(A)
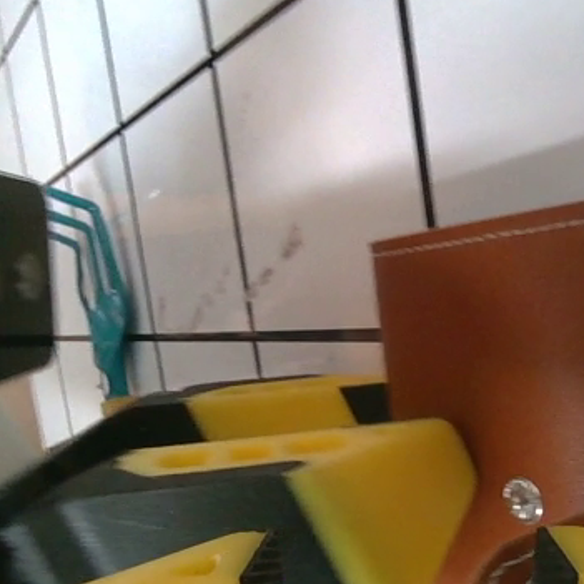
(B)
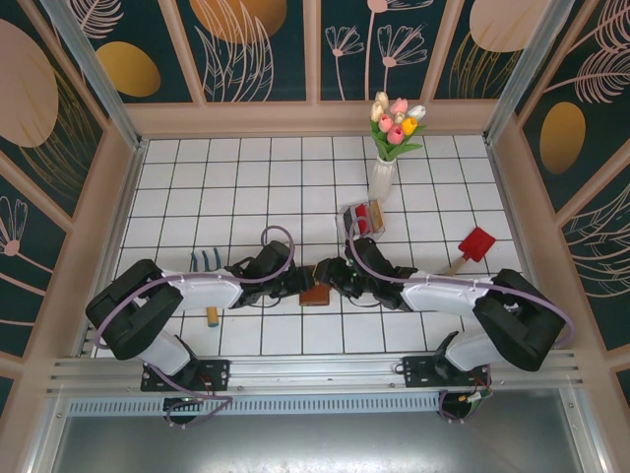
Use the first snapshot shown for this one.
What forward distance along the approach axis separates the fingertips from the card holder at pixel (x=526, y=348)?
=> About 0.038 m along the axis.
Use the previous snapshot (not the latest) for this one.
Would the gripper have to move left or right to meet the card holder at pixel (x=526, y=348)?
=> Pretty sure it's right.
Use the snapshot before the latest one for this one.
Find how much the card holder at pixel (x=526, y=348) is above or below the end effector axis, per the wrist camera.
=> You need 0.014 m up.
